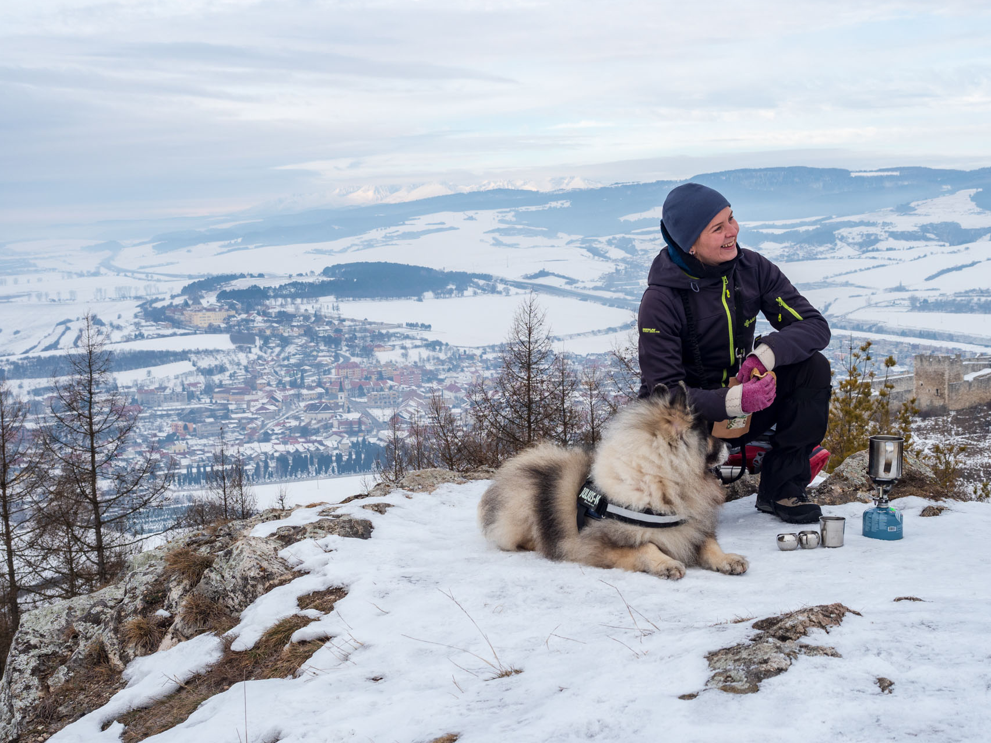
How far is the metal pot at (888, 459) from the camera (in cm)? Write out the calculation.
Endpoints: (886, 435), (886, 483)
Real size ≈ 27.5 cm
Size in the image = 483 − 435 = 48 px
Focal length ≈ 680 px
Depth = focal length × real size / size in the image = 680 × 27.5 / 48 = 389.6 cm
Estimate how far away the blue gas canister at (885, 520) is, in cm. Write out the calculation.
Endpoints: (862, 522), (902, 522)
Real size ≈ 22.7 cm
Size in the image = 902 − 862 = 40 px
Depth = focal length × real size / size in the image = 680 × 22.7 / 40 = 385.9 cm
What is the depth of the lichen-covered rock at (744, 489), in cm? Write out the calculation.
Endpoints: (725, 491), (759, 481)
Real size ≈ 29.0 cm
Size in the image = √((759 − 725)² + (491 − 481)²) = 35 px
Depth = focal length × real size / size in the image = 680 × 29.0 / 35 = 563.4 cm
